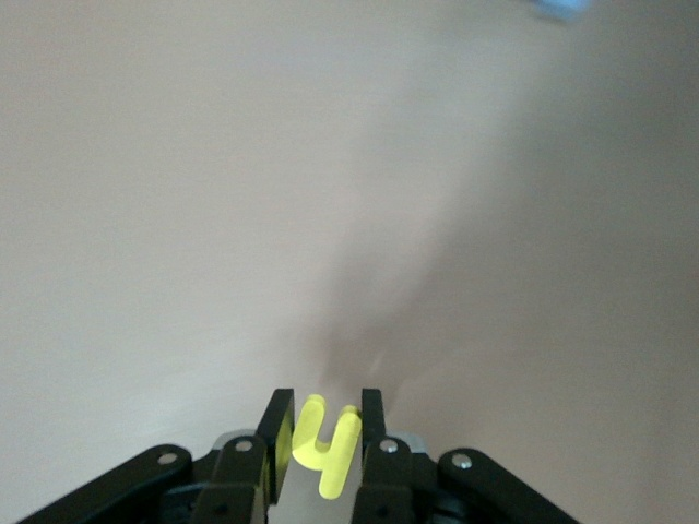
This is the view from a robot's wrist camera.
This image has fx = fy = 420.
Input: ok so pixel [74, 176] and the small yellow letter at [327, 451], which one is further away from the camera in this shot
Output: Pixel [74, 176]
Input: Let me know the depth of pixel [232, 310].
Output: ~18.8 cm
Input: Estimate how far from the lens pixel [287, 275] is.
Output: ~18.6 cm
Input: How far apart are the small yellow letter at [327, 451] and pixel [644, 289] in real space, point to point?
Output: ~14.9 cm
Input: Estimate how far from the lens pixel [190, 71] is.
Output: ~18.5 cm
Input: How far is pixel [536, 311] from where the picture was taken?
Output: ~18.3 cm
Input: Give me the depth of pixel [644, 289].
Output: ~18.0 cm
